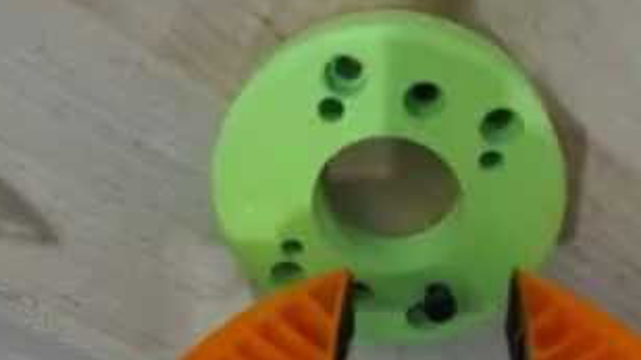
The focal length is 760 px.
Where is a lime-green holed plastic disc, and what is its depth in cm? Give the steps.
Location: (392, 75)
Opposite edges: (237, 98), (548, 250)
Span in pixels = sqrt((548 - 237)^2 + (250 - 98)^2) = 346 px
Actual span: about 9.1 cm
Distance = focal length * actual span / span in pixels = 760 * 9.1 / 346 = 20.0 cm
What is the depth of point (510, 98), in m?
0.196
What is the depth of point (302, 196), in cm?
19.9
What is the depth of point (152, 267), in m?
0.225
